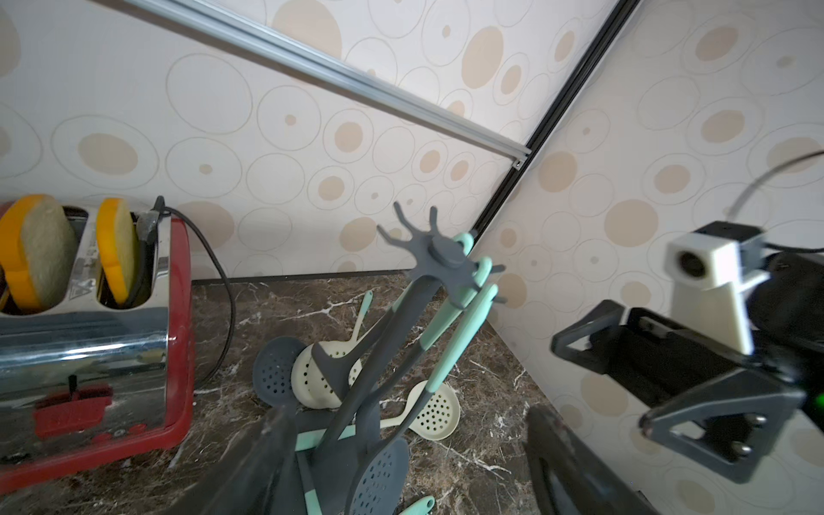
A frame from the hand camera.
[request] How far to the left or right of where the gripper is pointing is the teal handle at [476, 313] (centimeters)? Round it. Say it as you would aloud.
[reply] Right: four centimetres.
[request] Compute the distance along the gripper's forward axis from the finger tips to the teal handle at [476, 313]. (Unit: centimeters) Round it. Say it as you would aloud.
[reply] Nine centimetres.
